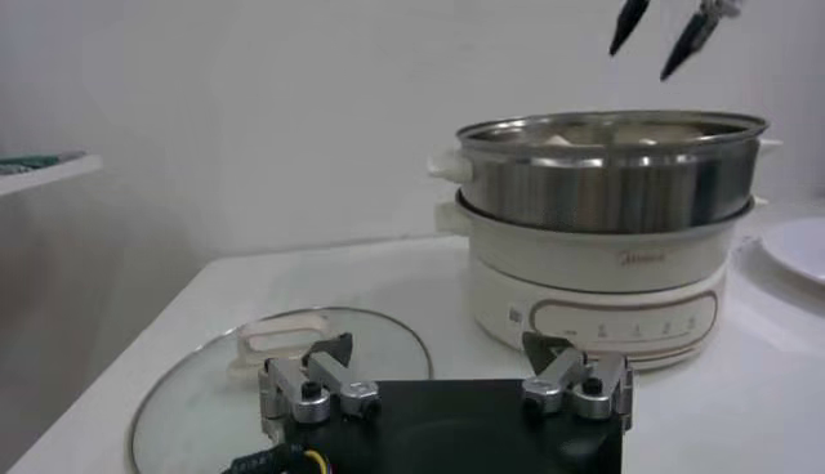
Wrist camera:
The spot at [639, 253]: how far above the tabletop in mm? 130
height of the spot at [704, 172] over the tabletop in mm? 195
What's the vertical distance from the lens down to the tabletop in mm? 279
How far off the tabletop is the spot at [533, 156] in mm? 211
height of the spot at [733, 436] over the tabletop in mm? 0
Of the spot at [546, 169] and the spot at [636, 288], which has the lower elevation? spot at [636, 288]
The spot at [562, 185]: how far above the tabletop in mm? 188
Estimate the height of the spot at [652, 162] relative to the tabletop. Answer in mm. 206
